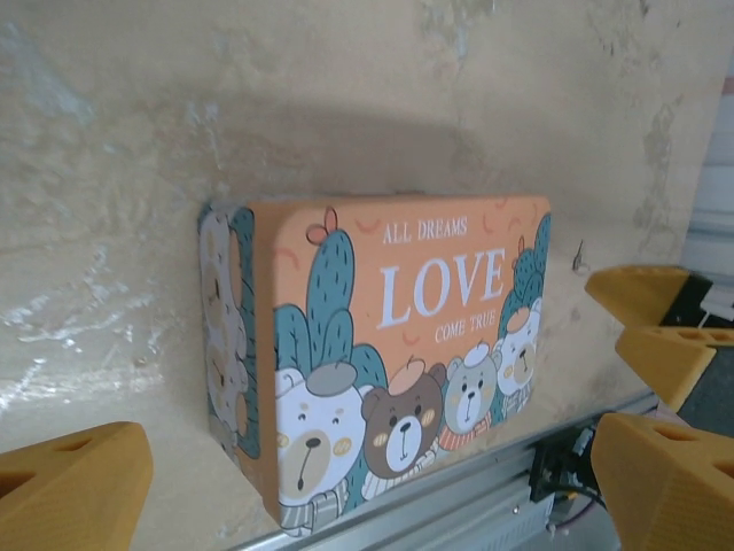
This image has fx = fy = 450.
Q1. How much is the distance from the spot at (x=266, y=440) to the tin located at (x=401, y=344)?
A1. about 6.5 cm

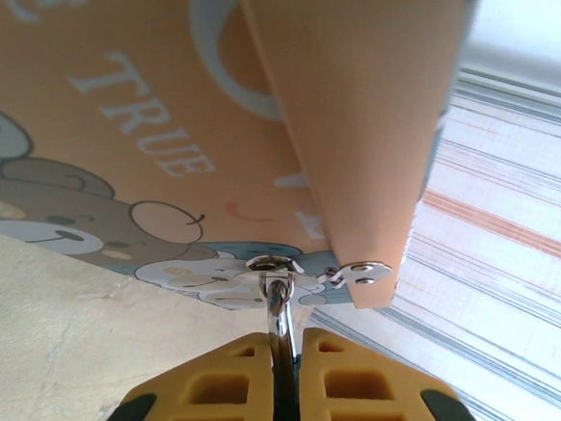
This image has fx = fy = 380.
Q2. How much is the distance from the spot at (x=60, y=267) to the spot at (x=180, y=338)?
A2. about 14.4 cm

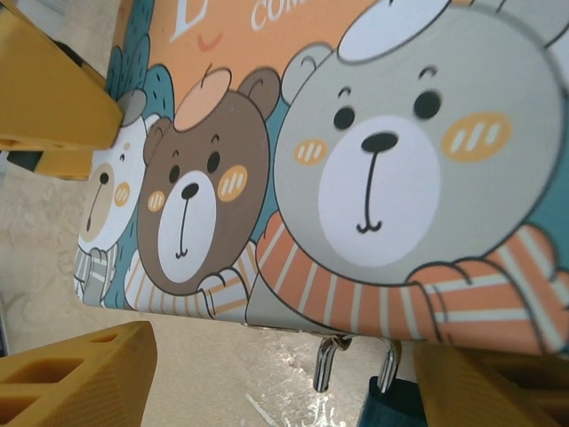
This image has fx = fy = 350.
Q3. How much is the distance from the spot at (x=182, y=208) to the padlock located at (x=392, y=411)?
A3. about 7.7 cm

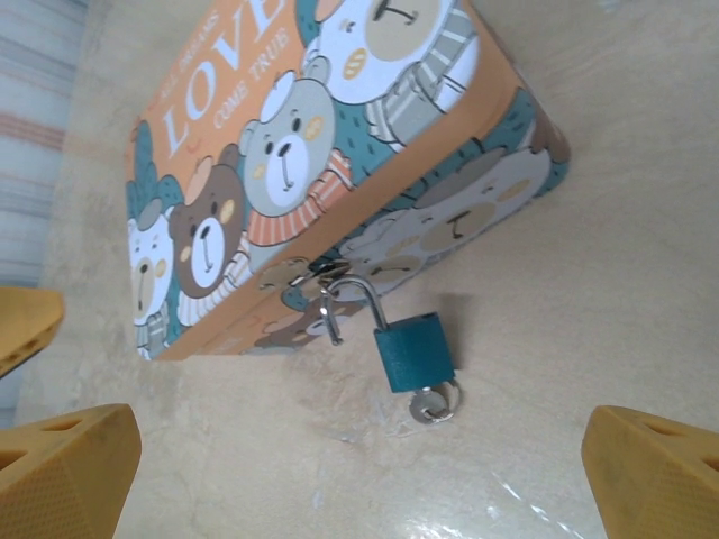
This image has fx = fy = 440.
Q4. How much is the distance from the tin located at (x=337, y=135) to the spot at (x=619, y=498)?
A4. about 10.3 cm

